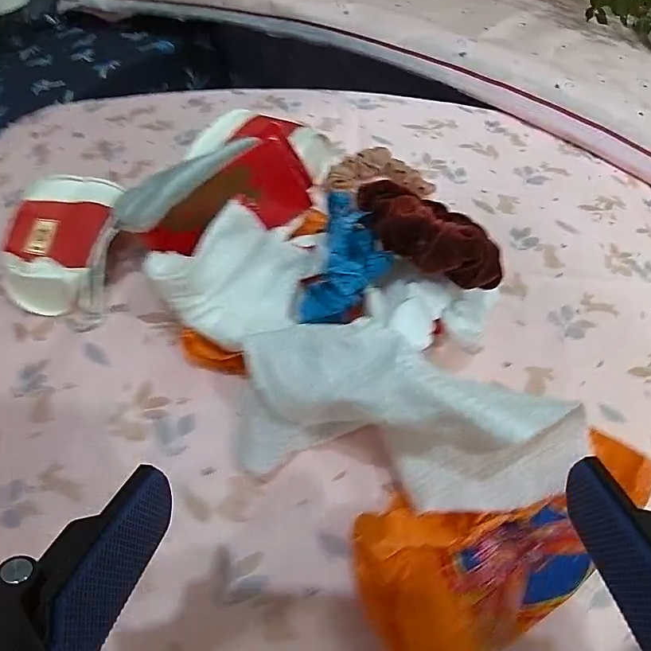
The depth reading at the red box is 0.234 metres.
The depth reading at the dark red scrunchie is 0.222 metres.
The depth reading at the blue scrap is 0.251 metres.
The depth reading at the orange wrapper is 0.180 metres.
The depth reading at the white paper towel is 0.175 metres.
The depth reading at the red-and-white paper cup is 0.255 metres.
